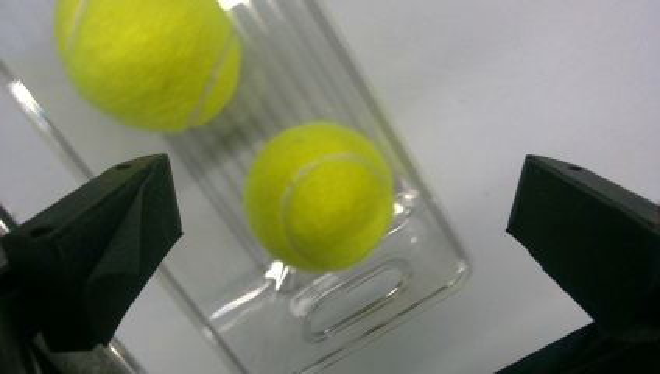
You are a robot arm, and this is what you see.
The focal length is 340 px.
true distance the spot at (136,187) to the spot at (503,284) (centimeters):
21
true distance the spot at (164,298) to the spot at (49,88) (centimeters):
13
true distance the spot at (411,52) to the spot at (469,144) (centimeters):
6
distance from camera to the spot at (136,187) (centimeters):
7
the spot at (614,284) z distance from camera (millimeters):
65
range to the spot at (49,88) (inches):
7
